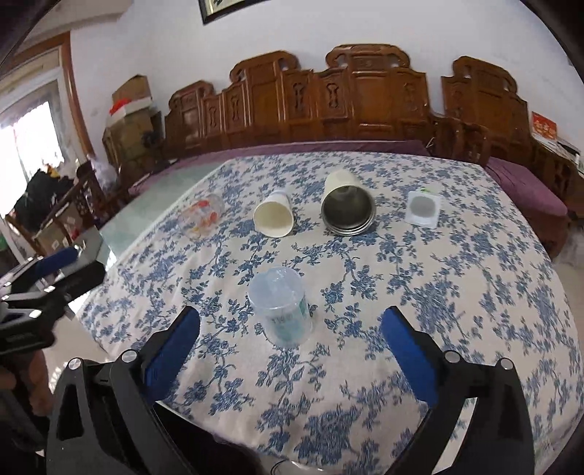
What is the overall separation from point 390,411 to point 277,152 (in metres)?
1.293

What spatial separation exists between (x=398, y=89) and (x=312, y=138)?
0.646 metres

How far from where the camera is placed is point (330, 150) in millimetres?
1109

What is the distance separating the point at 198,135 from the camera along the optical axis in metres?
1.587

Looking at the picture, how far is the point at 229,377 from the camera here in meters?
0.219

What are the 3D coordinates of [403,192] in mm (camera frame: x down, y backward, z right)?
(-123, -459, 259)

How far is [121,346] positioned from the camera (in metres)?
0.257

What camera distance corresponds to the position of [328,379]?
0.203 m

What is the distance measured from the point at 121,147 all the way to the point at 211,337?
2050 millimetres

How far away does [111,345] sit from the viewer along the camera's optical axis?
0.258 metres

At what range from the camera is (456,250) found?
11.82 inches

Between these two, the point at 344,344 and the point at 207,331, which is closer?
the point at 344,344

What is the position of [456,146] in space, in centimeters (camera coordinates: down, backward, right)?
(-37.3, -61.0, 61.8)

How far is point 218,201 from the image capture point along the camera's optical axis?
0.479 meters

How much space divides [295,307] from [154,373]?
0.147m

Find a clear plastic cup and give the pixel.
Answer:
(281, 307)

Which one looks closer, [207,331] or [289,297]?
[289,297]

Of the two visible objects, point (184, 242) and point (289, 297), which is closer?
point (289, 297)
